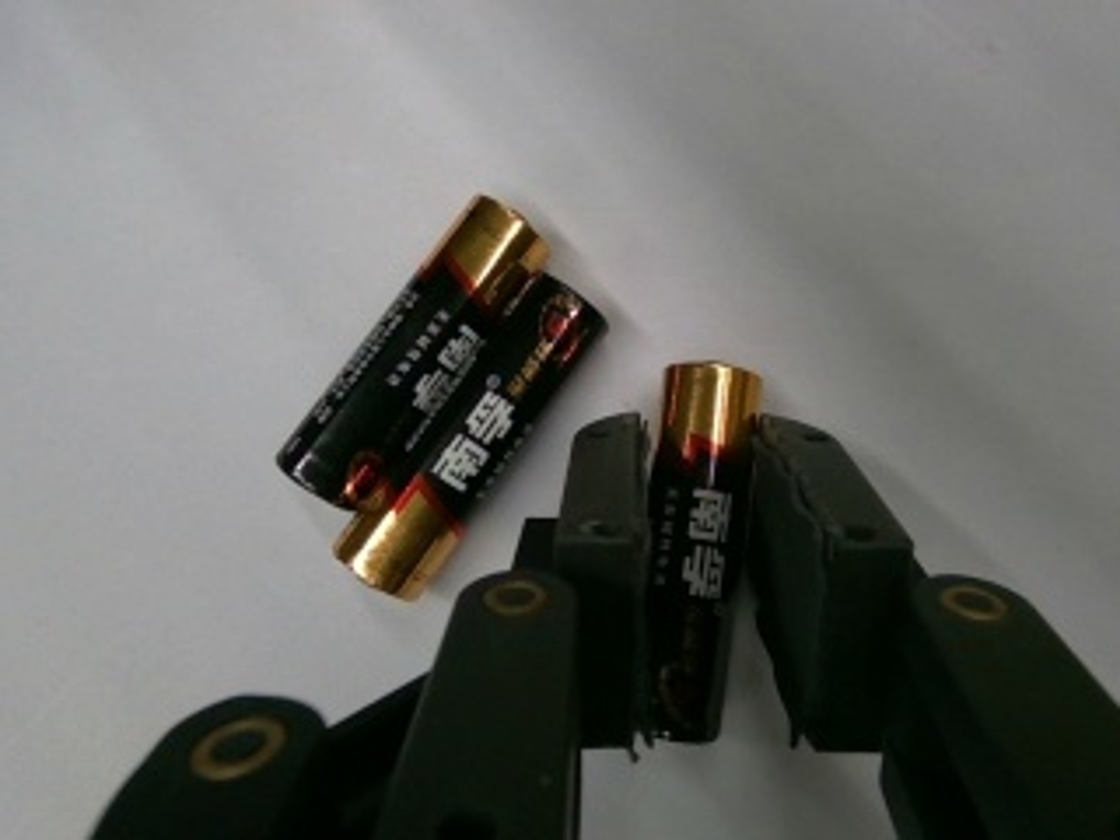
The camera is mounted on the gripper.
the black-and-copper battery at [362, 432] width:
1.5 cm
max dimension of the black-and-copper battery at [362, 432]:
4.8 cm
